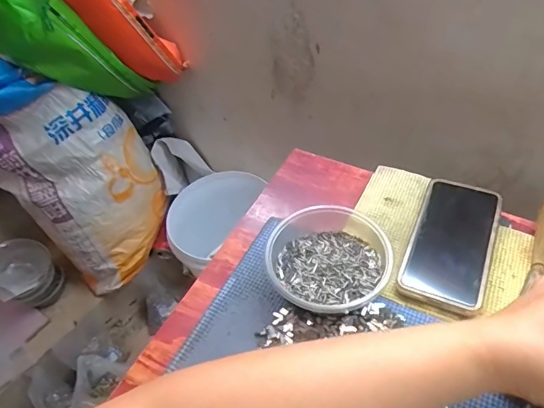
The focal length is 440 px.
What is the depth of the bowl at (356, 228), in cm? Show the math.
Edge pixels: (264, 258), (393, 258)
Real span across the line of sight ≈ 12.3 cm
Span in pixels = 393 − 264 = 129 px
Depth = focal length × real span / span in pixels = 440 × 12.3 / 129 = 42.0 cm
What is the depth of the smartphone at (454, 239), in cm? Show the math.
Edge pixels: (468, 185), (436, 306)
Real span across the line of sight ≈ 12.7 cm
Span in pixels = √((468 − 436)² + (306 − 185)²) = 125 px
Depth = focal length × real span / span in pixels = 440 × 12.7 / 125 = 44.7 cm
